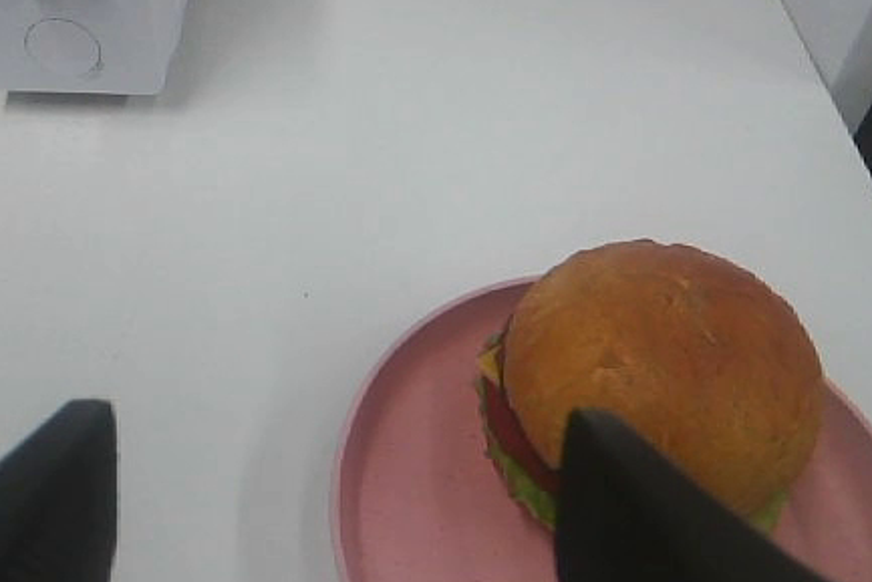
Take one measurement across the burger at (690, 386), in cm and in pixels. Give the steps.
Actual span ≈ 11.1 cm
Endpoints: (478, 381), (826, 390)
Span in the image = √((826 - 478)² + (390 - 381)²) = 348 px
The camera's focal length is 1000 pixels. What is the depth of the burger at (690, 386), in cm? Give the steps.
Distance from the camera = focal length × actual span / span in the image = 1000 × 11.1 / 348 = 31.9 cm
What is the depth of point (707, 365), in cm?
28.9
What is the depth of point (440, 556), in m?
0.341
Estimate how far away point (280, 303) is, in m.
0.430
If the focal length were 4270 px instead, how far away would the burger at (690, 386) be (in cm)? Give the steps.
Distance from the camera = focal length × actual span / span in the image = 4270 × 11.1 / 348 = 136.2 cm
